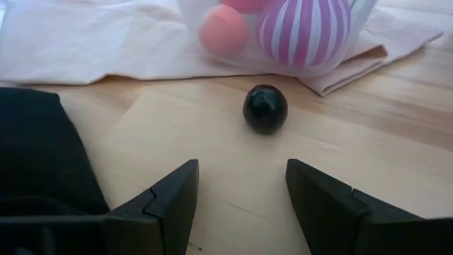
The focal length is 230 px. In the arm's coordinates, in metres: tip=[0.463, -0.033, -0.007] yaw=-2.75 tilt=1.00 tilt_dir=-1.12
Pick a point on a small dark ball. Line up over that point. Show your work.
Small dark ball: pixel (265, 108)
Spot straight below the gripper: (247, 169)
Offset right in the image ≈ 0.009 m
Offset up in the image ≈ 0.022 m
Image right, in the arm's axes = (cos(yaw), sin(yaw)) = (cos(-2.75), sin(-2.75)) = (-0.924, -0.382)
Image up, in the arm's axes = (-sin(yaw), cos(yaw)) = (0.382, -0.924)
Move = offset right × image right + offset up × image up = 0.009 × (-0.924, -0.382) + 0.022 × (0.382, -0.924) = (0.000, -0.024) m
New position = tip + move = (0.463, -0.033) + (0.000, -0.024) = (0.463, -0.057) m
Length of the move = √(0.000² + (-0.024)²) = 0.024 m
Lined up before the move (within 0.02 m)? 0.024 ≥ 0.02, so no
